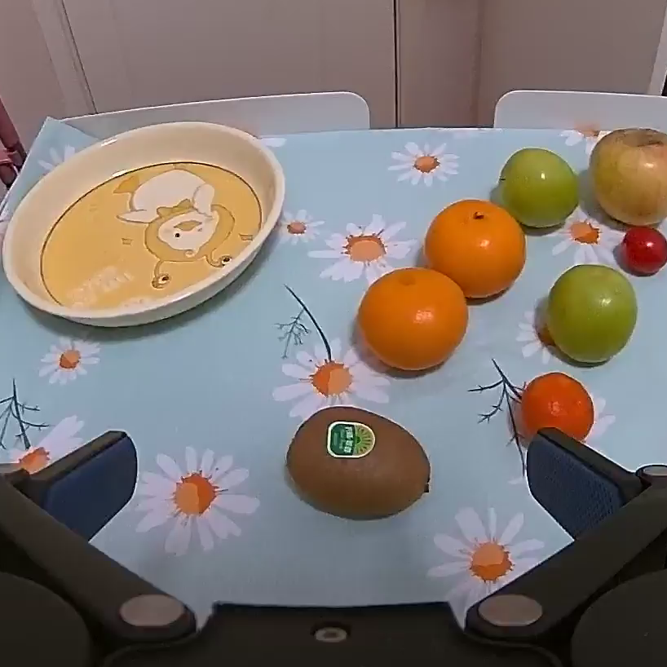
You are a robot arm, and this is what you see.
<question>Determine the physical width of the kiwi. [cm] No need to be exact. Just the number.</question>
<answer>7</answer>
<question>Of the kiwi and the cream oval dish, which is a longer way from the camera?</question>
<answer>cream oval dish</answer>
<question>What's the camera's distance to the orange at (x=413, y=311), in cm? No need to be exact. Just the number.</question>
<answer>31</answer>
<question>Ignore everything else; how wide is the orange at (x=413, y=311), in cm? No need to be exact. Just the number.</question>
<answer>6</answer>
